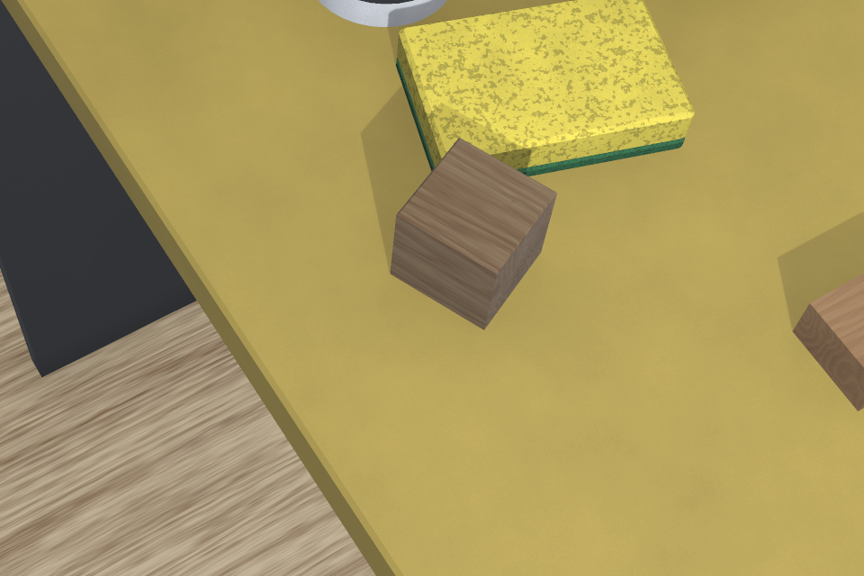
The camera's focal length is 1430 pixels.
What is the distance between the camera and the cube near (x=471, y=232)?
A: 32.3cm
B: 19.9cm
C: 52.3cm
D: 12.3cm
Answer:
C
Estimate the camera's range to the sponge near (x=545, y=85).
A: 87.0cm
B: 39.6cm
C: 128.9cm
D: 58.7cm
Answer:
D
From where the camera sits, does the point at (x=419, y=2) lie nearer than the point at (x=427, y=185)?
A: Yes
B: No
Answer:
B
